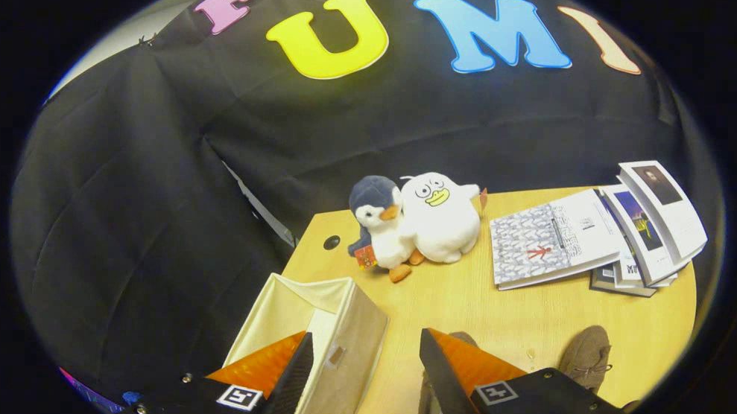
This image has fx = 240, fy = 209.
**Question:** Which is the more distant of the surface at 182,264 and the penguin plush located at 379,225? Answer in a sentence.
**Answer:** Of the surface at 182,264 and the penguin plush located at 379,225, the more remote from the camera is the surface at 182,264.

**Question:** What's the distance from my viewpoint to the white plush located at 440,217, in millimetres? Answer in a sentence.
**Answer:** In this image, the depth of the white plush located at 440,217 is roughly 431 mm.

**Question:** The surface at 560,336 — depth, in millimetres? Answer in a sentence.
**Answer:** In camera coordinates, the surface at 560,336 has a depth of 252 mm.

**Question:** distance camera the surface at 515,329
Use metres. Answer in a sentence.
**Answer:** The estimated depth of the surface at 515,329 from the camera is 0.310 m.

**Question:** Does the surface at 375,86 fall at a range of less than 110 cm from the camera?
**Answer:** Yes

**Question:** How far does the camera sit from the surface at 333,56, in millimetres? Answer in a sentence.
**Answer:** Measured from the camera, the surface at 333,56 is 528 mm away.

